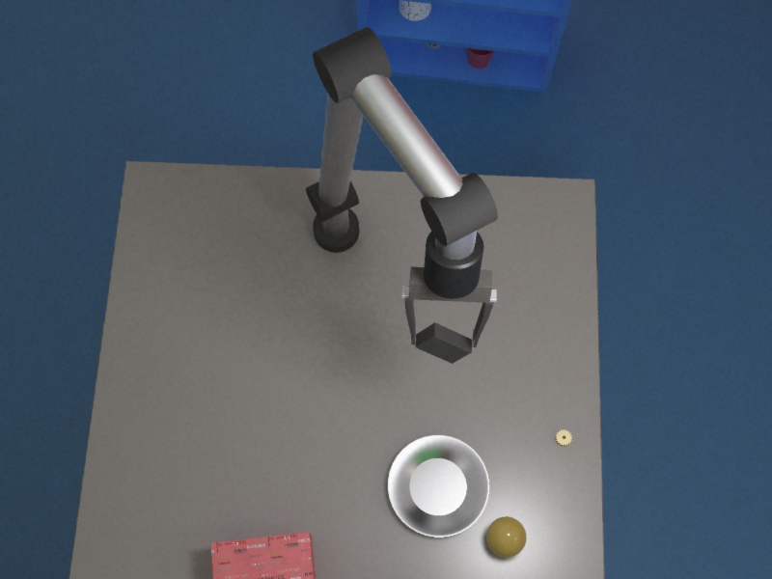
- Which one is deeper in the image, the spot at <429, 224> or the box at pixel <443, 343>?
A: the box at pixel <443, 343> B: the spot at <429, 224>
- A: the box at pixel <443, 343>
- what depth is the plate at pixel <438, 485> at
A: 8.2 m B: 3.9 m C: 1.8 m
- C: 1.8 m
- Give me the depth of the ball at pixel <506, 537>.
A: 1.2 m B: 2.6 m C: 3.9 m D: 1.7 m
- D: 1.7 m
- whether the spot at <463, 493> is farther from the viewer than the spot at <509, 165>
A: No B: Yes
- A: No
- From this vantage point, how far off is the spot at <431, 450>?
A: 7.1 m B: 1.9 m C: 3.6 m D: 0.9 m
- B: 1.9 m
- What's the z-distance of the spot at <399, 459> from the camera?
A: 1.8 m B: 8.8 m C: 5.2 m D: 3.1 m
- A: 1.8 m
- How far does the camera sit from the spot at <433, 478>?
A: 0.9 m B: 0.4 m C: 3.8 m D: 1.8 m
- D: 1.8 m
